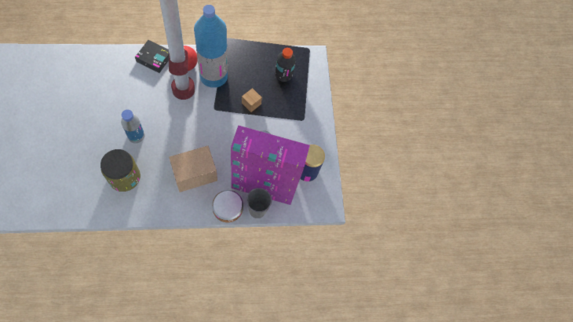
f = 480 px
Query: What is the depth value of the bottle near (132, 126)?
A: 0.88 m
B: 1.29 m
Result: B
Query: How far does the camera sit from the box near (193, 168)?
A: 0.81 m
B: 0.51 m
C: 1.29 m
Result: C
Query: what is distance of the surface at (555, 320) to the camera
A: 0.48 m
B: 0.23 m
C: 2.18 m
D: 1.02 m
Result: C
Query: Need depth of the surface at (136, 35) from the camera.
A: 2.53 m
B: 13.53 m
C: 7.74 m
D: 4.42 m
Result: A
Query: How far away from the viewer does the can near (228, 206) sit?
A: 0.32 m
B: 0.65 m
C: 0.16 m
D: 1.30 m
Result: D
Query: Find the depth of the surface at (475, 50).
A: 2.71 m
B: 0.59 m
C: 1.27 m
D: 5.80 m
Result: A
